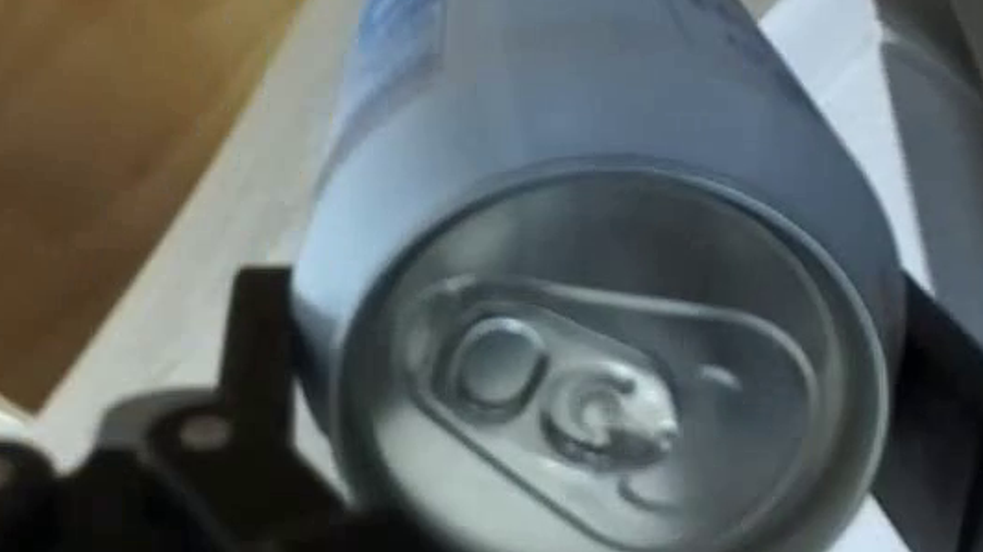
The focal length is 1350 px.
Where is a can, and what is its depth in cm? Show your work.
Position in the image: (577, 60)
Edges: (335, 451), (809, 100)
Apparent size = √((809 − 335)² + (451 − 100)²) = 590 px
Actual size ≈ 6.4 cm
Depth = focal length × actual size ÷ apparent size = 1350 × 6.4 ÷ 590 = 14.6 cm
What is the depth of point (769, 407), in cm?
14.3
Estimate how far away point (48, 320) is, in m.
0.49
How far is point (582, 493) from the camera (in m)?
0.15
